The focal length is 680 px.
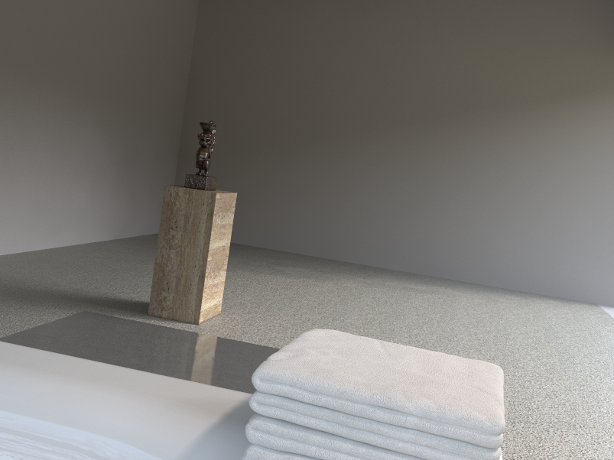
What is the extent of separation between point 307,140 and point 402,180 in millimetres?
1063

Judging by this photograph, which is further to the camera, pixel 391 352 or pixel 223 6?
pixel 223 6

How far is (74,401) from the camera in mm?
1046

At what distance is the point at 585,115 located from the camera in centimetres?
636

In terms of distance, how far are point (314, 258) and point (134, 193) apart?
6.12 ft

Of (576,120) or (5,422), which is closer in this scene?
(5,422)

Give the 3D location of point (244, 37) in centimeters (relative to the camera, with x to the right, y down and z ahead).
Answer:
(-66, -203, 707)

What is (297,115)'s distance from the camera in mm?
6990

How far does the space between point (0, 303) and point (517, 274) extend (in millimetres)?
4758

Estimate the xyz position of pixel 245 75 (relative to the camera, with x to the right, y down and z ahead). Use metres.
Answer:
(-0.64, -1.63, 7.09)

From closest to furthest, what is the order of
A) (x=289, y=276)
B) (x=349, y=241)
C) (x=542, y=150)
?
(x=289, y=276), (x=542, y=150), (x=349, y=241)

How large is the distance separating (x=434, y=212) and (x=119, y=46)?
3328 millimetres

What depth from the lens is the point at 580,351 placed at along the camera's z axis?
4.21m

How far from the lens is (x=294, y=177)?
23.1ft

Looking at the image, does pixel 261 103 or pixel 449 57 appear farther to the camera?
pixel 261 103

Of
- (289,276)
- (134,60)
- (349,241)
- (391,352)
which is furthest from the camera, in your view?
(349,241)

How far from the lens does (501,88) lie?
6.52 meters

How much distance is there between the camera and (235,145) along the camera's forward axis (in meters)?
7.16

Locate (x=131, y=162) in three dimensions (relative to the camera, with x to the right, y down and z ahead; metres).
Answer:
(-1.62, -0.63, 6.33)

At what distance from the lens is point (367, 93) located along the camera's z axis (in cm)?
681

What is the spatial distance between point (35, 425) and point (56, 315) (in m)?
2.52

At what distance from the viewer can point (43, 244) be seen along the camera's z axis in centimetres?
520

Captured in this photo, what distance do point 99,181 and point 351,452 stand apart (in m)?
5.36
